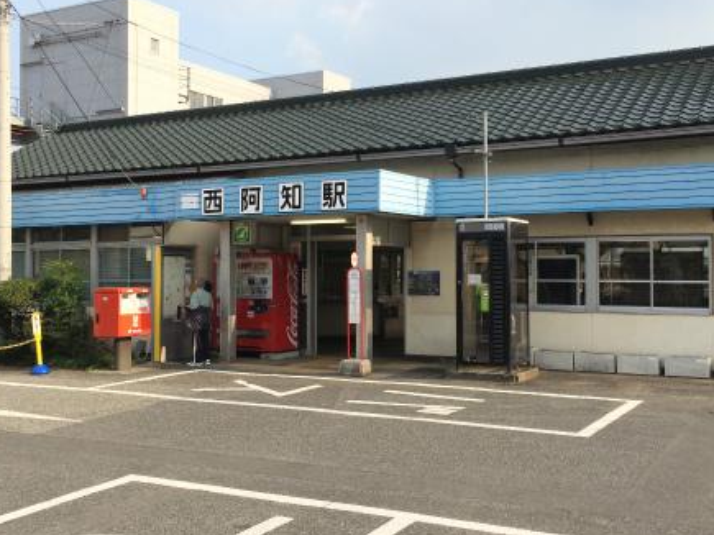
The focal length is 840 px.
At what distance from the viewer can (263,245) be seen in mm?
16960

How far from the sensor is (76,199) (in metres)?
18.0

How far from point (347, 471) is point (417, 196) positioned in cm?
794

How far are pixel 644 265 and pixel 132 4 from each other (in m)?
48.4

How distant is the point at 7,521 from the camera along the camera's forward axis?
242 inches

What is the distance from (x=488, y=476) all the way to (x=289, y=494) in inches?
71.6

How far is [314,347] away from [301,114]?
607cm

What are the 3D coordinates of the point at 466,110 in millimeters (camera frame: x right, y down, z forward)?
(2283, -3264, 17487)

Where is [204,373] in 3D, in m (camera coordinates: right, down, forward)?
(-2.70, 1.87, 14.81)

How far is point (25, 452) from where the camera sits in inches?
336

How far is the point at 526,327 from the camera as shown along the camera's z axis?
47.3 ft

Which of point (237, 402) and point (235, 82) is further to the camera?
point (235, 82)

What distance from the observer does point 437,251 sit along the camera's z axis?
53.6ft

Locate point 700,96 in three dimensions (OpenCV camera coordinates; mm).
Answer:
(6001, -3010, 14890)

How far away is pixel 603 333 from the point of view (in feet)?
48.8

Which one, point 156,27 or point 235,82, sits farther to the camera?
point 235,82

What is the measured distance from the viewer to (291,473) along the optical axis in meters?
7.65

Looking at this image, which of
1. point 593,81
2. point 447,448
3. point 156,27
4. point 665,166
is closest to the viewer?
point 447,448

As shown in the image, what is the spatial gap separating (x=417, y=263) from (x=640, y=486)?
376 inches

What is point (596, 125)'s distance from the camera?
48.3 ft

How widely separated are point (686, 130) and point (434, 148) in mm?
4454

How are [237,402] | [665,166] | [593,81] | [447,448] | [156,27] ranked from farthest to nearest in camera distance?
[156,27]
[593,81]
[665,166]
[237,402]
[447,448]

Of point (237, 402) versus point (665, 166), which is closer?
point (237, 402)
